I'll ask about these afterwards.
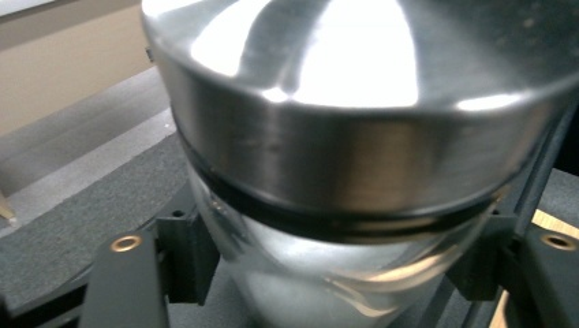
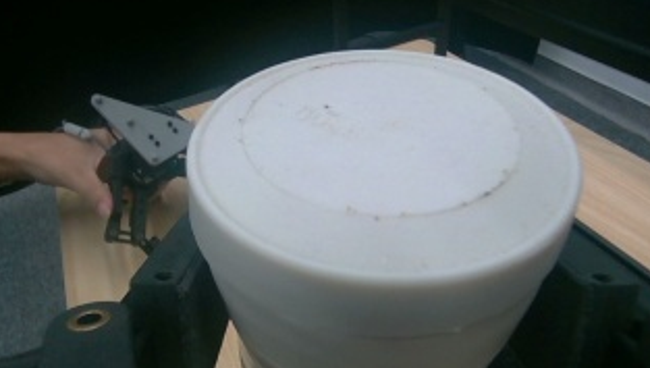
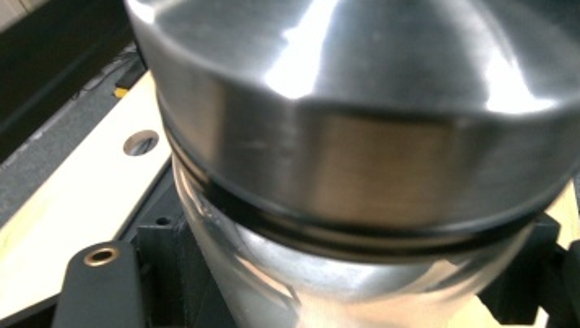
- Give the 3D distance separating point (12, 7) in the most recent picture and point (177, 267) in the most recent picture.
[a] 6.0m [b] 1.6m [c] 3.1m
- [b]
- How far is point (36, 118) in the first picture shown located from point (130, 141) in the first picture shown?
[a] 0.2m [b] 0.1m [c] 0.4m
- [c]
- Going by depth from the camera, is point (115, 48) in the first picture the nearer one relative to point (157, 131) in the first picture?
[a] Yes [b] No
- [a]
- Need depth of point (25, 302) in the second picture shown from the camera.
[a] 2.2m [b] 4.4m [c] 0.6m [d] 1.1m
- [d]
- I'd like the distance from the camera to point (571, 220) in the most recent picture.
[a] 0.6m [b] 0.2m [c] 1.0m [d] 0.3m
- [d]
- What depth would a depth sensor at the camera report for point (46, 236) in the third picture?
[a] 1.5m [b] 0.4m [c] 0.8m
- [b]
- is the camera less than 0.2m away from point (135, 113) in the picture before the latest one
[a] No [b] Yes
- [a]
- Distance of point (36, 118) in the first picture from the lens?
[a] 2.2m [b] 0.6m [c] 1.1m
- [c]
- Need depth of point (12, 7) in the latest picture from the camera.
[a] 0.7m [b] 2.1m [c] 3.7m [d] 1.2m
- [d]
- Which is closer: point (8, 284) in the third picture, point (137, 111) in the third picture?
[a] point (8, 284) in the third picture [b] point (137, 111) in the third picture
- [a]
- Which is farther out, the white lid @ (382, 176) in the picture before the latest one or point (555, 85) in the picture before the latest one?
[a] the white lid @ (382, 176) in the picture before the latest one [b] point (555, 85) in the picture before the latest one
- [b]
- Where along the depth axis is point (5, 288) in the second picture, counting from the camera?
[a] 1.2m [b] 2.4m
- [a]
